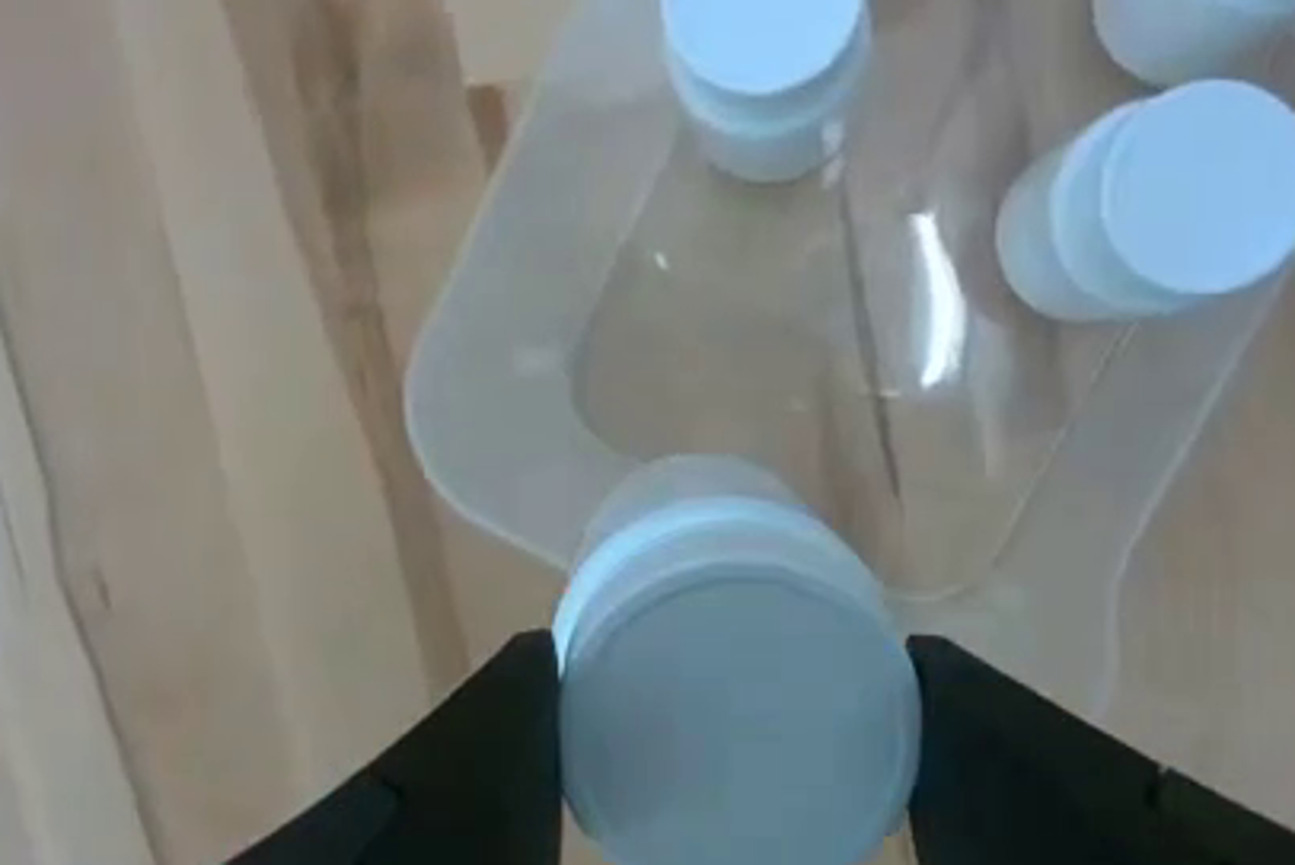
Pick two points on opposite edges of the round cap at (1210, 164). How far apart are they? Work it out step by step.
Real size: about 3.5 cm
Endpoints: (1210, 81), (1210, 295)
Size in pixels = 295 - 81 = 214 px
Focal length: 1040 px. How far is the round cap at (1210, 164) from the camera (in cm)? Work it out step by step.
Depth = focal length * real size / size in pixels = 1040 * 3.5 / 214 = 17.0 cm
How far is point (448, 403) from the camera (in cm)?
27.2
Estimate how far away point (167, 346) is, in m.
0.28
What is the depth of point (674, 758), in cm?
9.8
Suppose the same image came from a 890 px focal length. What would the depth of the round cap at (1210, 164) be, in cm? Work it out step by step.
Depth = focal length * real size / size in pixels = 890 * 3.5 / 214 = 14.6 cm
